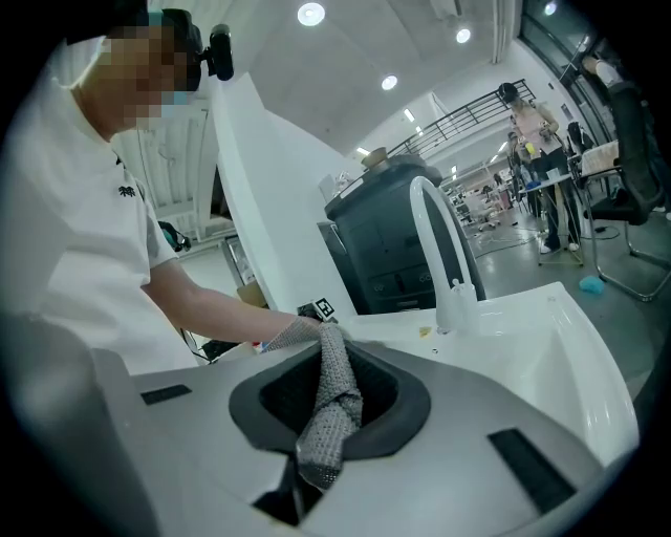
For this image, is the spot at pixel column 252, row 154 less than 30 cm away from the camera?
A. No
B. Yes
A.

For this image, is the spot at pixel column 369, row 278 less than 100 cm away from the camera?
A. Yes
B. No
A.

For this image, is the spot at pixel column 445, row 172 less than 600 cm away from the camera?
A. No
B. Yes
B.

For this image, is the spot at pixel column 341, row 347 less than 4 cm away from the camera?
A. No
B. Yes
A.

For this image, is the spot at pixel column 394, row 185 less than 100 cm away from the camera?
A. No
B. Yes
B.

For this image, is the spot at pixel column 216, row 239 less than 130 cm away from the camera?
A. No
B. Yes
A.

